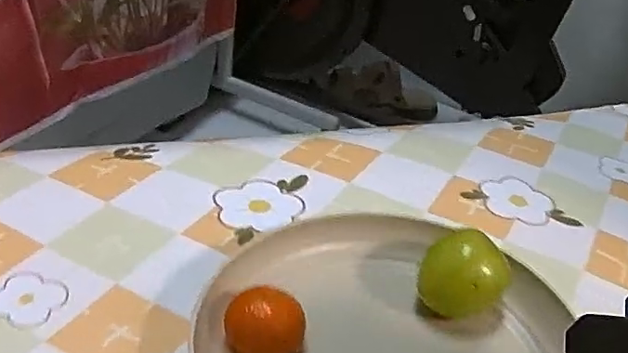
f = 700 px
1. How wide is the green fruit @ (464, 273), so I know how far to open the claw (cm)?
Around 4.8 cm
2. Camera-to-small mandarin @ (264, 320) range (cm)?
Around 31.8 cm
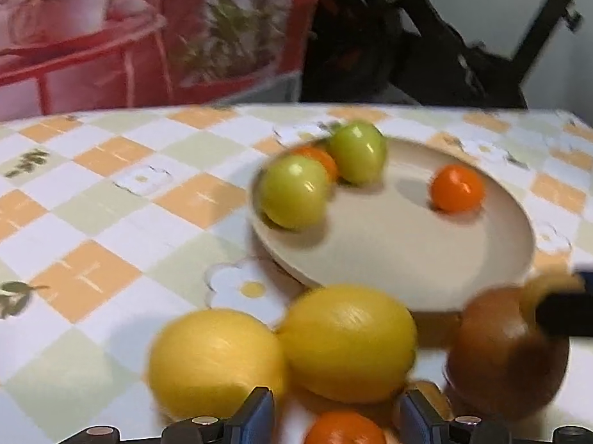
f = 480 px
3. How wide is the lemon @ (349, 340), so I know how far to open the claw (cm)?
Around 6.3 cm
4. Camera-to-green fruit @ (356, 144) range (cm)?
Around 34.4 cm
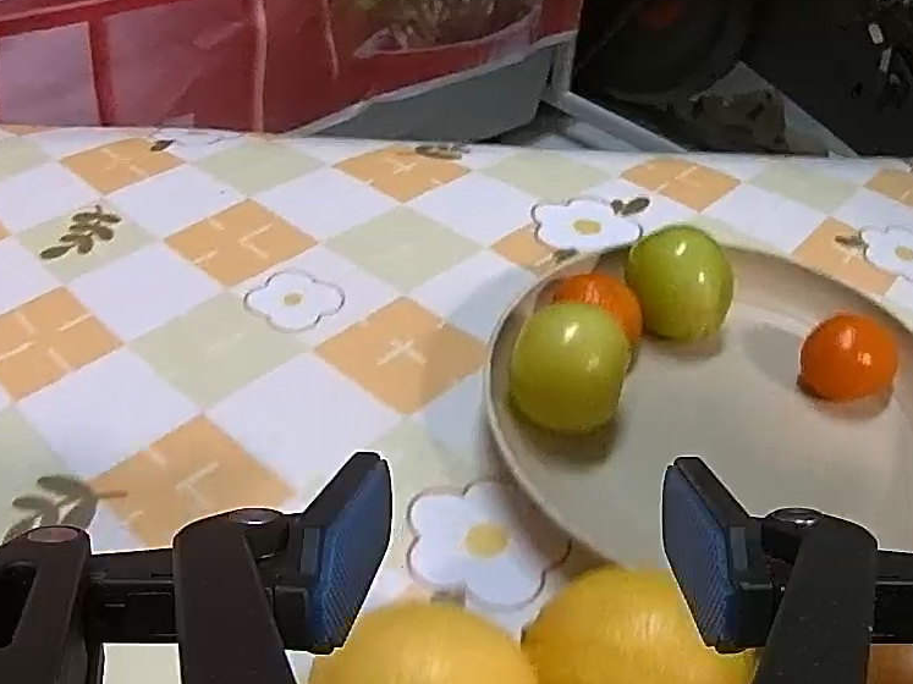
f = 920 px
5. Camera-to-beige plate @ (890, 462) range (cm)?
Around 34.8 cm
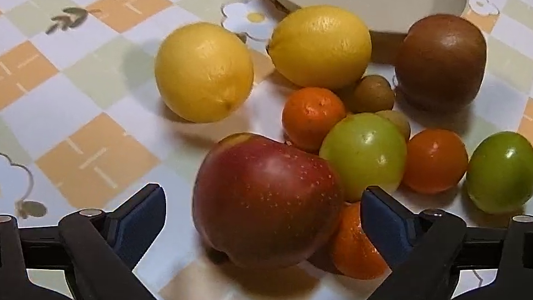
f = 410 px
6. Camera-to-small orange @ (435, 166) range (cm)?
Around 20.7 cm
